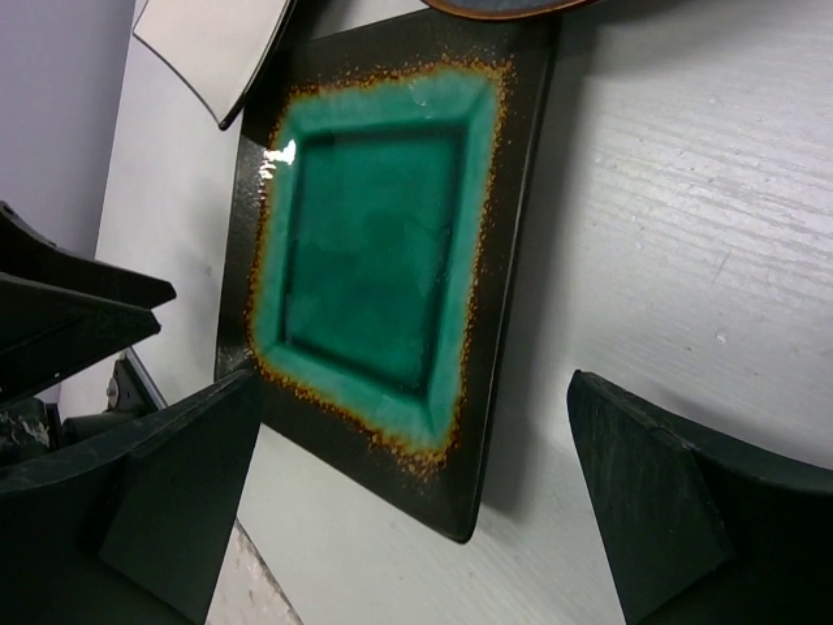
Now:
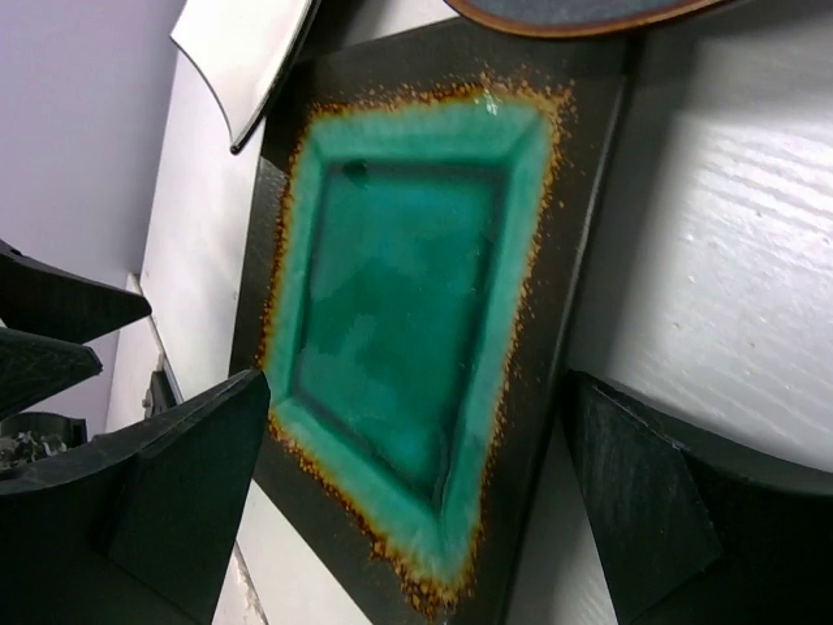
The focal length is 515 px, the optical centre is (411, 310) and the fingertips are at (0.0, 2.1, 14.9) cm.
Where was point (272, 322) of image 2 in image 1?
[259, 280]
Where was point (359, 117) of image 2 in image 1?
[336, 95]
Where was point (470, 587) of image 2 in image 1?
[455, 448]
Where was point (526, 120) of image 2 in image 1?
[478, 87]
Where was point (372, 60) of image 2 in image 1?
[349, 46]
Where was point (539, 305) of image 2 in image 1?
[498, 216]
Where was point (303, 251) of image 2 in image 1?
[286, 214]
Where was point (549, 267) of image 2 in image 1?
[503, 187]
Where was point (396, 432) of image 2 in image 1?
[383, 349]
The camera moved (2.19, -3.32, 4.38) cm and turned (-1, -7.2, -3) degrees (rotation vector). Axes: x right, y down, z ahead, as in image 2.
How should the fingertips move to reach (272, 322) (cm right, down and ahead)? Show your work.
Same point in image 1: (259, 280)
Lens distortion: small
Without the rotation = (259, 280) rotated by (1, 7.2, 3) degrees = (329, 266)
Disparity in x = 329 - 272 = 57 px
Pixels from centre = 329 - 411 = -82 px
Depth = (focal length * move right - pixels from centre * move ahead) / disparity = (515 * 2.19 - (-82) * 4.38) / 57 = (1127.85 - (-359.16)) / 57 = 1487.01 / 57 = 26.1 cm
Right of the camera = (x - centre x) * depth / focal length = (272 - 411) * 26.1 / 515 = -7.0 cm
Down from the camera = (y - centre y) * depth / focal length = (322 - 310) * 26.1 / 515 = 0.6 cm
Offset = (right, down, depth) - fingertips = (-7.0, 0.6, 26.1) - (0.0, 2.1, 14.9) = (-7.0, -1.5, 11.2) cm
Between the fingers? no
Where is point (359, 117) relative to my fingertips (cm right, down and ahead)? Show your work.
Same point in image 1: (336, 95)
Lens distortion: small
Without the rotation = (336, 95) rotated by (1, 7.2, 3) degrees = (412, 84)
Disparity in x = 412 - 359 = 53 px
Pixels from centre = 412 - 411 = 1 px
Depth = (focal length * move right - pixels from centre * move ahead) / disparity = (515 * 2.19 - 1 * 4.38) / 53 = (1127.85 - 4.38) / 53 = 1123.47 / 53 = 21.2 cm
Right of the camera = (x - centre x) * depth / focal length = (359 - 411) * 21.2 / 515 = -2.1 cm
Down from the camera = (y - centre y) * depth / focal length = (117 - 310) * 21.2 / 515 = -7.9 cm
Offset = (right, down, depth) - fingertips = (-2.1, -7.9, 21.2) - (0.0, 2.1, 14.9) = (-2.1, -10.0, 6.3) cm
Between the fingers? no
